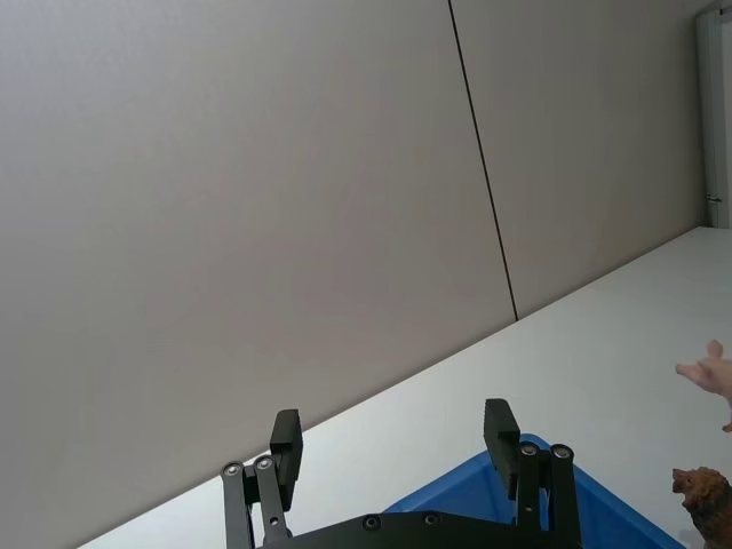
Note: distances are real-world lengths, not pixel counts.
Now find how far the spot at (320, 77) is from the spot at (129, 94).
=> 200 mm or so.
Guess how far the spot at (319, 128) is from the lens.
=> The depth is 520 mm.
What's the camera depth reading for the spot at (659, 153)?
=> About 738 mm from the camera.
What distance is the spot at (129, 94) from the camera at?
=> Maybe 441 mm.
